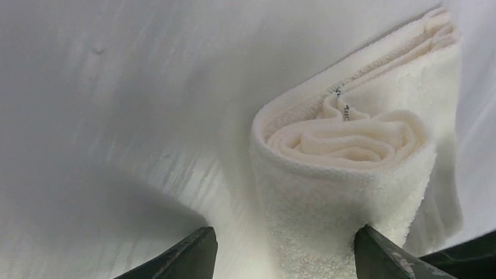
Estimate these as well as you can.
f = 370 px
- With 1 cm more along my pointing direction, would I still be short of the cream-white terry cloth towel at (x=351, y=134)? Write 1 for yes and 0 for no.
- 1
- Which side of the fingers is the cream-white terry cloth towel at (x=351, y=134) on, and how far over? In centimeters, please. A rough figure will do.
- 3 cm to the right.
